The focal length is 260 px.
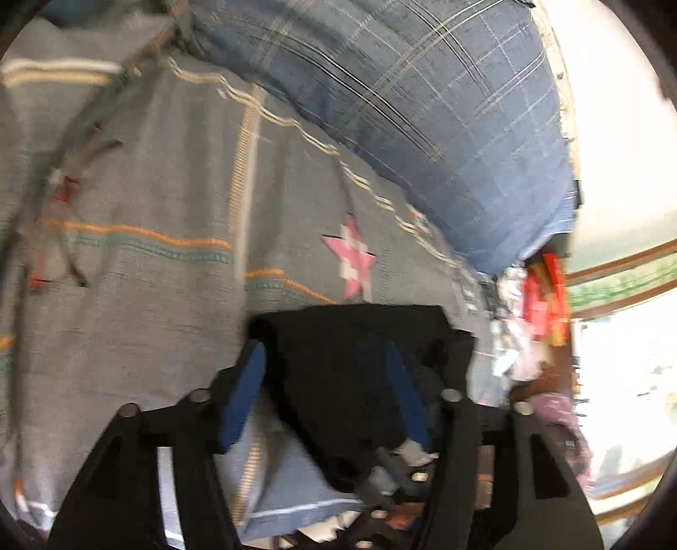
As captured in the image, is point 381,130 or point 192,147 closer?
point 192,147

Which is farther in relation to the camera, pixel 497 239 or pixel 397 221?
pixel 497 239

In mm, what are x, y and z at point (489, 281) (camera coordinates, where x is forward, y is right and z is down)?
(778, 559, 19)

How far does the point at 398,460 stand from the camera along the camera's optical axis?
0.141 metres

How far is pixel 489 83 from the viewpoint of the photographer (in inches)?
10.69

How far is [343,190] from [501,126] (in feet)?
1.141

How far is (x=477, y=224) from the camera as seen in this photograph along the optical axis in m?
0.558

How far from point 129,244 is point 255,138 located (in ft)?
0.536

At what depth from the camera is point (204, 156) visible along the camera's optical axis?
7.21 inches

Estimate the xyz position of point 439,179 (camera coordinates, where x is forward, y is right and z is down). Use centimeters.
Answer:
(43.6, 21.1, -18.2)

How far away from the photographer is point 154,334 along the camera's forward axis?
0.134 metres

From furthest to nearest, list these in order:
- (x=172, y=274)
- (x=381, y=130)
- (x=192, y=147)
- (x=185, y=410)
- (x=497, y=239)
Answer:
(x=497, y=239), (x=381, y=130), (x=192, y=147), (x=172, y=274), (x=185, y=410)

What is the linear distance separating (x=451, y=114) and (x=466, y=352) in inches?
14.87

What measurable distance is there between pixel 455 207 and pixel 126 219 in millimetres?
565

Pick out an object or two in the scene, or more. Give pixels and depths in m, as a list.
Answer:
- pink star (353,260): 0.278 m

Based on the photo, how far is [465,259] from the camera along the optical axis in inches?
26.77

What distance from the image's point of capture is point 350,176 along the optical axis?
0.331 meters

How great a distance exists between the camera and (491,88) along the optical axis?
27.9 centimetres
